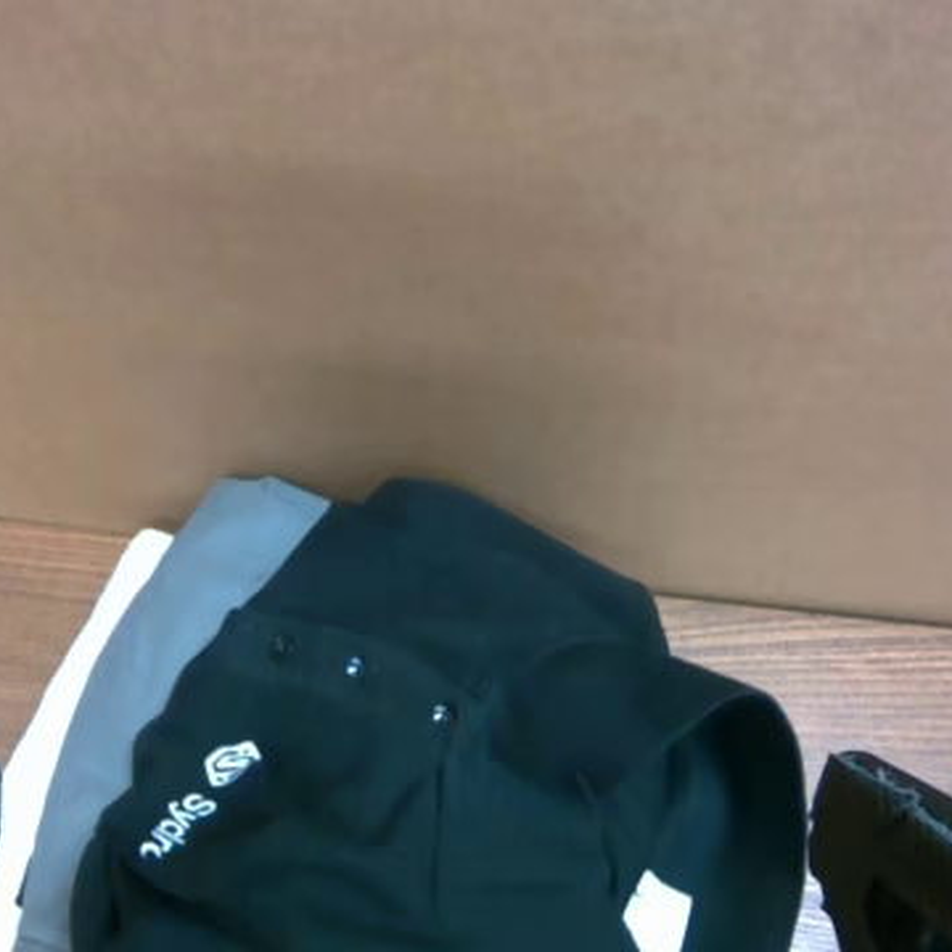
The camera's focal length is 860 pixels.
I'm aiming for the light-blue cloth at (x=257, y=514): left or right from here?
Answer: Should be left.
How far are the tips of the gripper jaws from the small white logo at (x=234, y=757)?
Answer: Approximately 25.8 cm.
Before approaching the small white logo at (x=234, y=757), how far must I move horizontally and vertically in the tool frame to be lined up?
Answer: To line the gripper up with the small white logo at (x=234, y=757) in its own frame, it should move 6.8 cm to the left and 17.1 cm down.
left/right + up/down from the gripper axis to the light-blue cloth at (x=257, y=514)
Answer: Move 7.9 cm to the left and 14.1 cm down.
